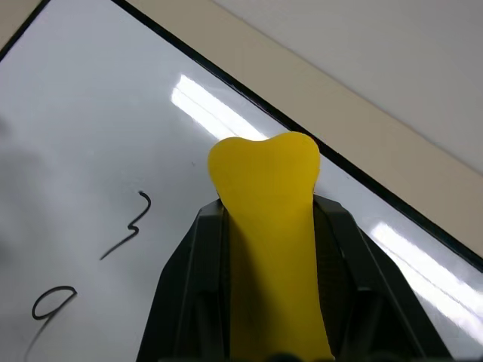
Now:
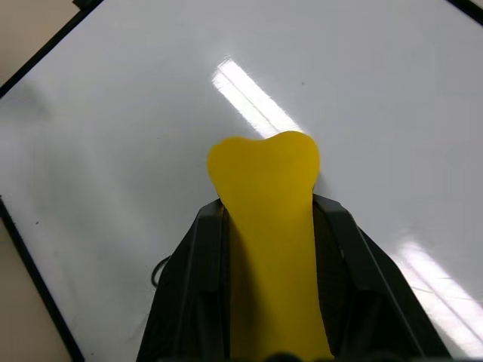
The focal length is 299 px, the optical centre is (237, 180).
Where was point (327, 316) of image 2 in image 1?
on the gripper
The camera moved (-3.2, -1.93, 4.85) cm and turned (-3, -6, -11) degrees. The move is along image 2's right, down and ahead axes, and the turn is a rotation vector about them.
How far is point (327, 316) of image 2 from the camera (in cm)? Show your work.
Same point in image 1: it moves with the camera, so can't triangulate
Estimated depth ≈ 7.3 cm
